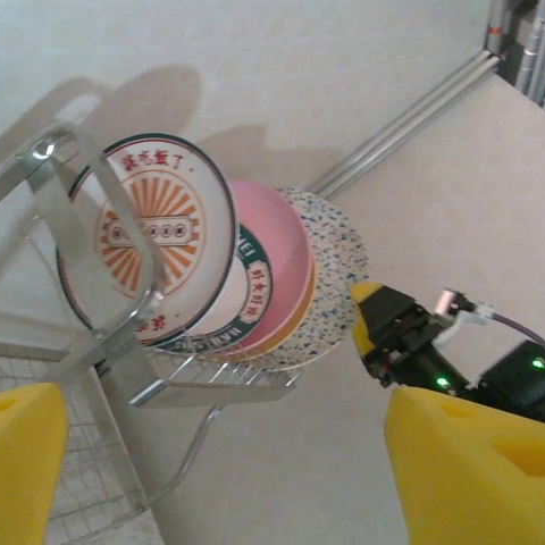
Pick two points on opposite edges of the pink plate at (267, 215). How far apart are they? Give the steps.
Actual span ≈ 15.8 cm
Opposite edges: (270, 188), (275, 333)
Span in pixels = √((275 − 270)² + (333 − 188)²) = 145 px
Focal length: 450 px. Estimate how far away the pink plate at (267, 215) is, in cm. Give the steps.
Distance from the camera = focal length × actual span ÷ span in pixels = 450 × 15.8 ÷ 145 = 49.0 cm
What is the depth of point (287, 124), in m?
0.65
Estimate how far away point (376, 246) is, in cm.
78.5
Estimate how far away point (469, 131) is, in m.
0.77
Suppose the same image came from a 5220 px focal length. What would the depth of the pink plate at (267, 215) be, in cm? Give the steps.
Distance from the camera = focal length × actual span ÷ span in pixels = 5220 × 15.8 ÷ 145 = 568.8 cm
